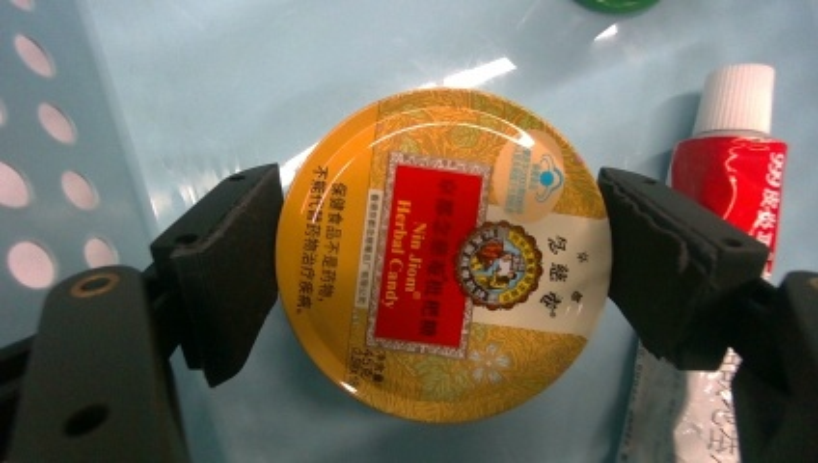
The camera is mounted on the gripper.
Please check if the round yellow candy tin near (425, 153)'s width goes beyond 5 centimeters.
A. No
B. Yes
B. Yes

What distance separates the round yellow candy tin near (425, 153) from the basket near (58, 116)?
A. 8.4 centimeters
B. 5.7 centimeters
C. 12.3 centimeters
A. 8.4 centimeters

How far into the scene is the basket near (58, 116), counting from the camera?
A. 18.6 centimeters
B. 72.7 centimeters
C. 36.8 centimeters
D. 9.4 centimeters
D. 9.4 centimeters

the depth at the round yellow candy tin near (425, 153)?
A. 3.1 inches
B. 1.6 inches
A. 3.1 inches

